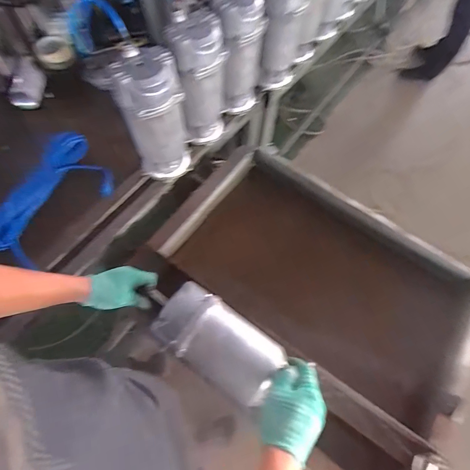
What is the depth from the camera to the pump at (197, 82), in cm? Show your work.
Opposite edges: (181, 8), (214, 140)
Physical size parallel to the image plane ≈ 35.3 cm
Size in pixels = √((214 − 181)² + (140 − 8)²) = 136 px
Focal length ≈ 300 px
Depth = focal length × physical size / size in pixels = 300 × 35.3 / 136 = 77.9 cm
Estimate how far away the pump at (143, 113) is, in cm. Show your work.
Opposite edges: (104, 49), (183, 174)
Physical size parallel to the image plane ≈ 35.5 cm
Size in pixels = √((183 − 104)² + (174 − 49)²) = 148 px
Depth = focal length × physical size / size in pixels = 300 × 35.5 / 148 = 72.0 cm
